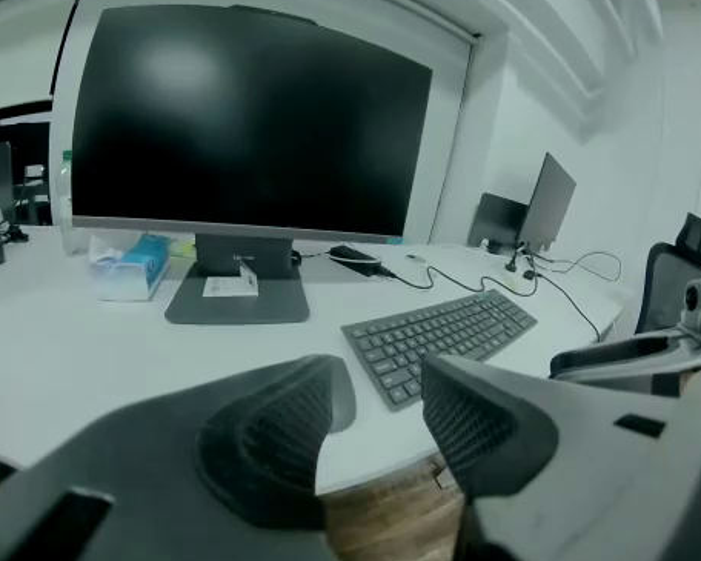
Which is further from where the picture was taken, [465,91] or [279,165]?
[465,91]

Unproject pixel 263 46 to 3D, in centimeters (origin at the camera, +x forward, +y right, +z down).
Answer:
(20.6, -12.3, -29.8)

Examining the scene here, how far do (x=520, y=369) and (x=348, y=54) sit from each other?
54.7cm

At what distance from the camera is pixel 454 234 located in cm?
97.9

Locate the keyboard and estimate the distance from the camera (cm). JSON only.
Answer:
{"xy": [440, 338], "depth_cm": 33.6}

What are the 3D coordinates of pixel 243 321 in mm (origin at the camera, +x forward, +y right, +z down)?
(322, -152, 61)

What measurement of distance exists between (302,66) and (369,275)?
0.420 m

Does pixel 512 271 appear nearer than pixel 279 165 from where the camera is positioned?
No

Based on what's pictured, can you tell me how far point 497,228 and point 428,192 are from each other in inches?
14.13

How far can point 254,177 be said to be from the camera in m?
0.285

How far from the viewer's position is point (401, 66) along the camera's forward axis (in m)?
0.266

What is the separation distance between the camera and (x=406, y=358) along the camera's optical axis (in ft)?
0.962

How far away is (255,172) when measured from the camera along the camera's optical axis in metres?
0.283

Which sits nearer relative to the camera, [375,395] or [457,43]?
[375,395]

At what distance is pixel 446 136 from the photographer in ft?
2.897

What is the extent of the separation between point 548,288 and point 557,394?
2.804ft

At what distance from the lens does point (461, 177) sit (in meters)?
0.902

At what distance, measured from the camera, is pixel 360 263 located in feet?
1.769
